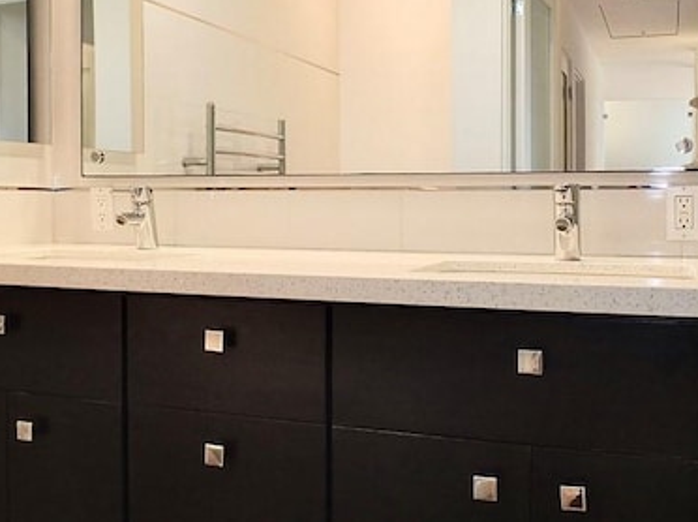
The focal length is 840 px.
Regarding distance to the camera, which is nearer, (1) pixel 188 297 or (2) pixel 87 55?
(1) pixel 188 297

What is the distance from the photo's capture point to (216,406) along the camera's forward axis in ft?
5.21

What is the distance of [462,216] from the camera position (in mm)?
1991

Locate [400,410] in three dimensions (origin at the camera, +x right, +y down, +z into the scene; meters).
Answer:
(0.09, 0.26, 1.46)

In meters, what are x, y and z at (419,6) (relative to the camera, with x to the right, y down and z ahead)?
(0.17, -0.62, 1.99)

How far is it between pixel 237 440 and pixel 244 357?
0.50 feet

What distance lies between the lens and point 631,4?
1.82 m

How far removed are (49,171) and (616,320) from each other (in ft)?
5.57

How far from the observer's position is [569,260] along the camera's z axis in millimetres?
1787

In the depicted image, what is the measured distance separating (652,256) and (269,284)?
881mm

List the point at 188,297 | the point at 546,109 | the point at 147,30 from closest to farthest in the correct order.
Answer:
the point at 188,297
the point at 546,109
the point at 147,30

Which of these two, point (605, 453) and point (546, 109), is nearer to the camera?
point (605, 453)

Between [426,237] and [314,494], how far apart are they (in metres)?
0.74

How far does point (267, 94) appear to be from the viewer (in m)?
2.15

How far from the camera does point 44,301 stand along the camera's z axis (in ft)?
5.63

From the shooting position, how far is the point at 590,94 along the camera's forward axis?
187 cm

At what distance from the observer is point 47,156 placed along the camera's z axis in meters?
2.38

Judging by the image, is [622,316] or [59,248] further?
[59,248]

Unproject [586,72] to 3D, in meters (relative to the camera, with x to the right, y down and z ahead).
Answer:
(0.54, -0.43, 1.88)

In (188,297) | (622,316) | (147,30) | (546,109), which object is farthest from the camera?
(147,30)

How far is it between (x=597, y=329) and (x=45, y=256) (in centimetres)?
132

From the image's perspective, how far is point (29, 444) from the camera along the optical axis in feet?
5.72

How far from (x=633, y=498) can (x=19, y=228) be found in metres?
1.73
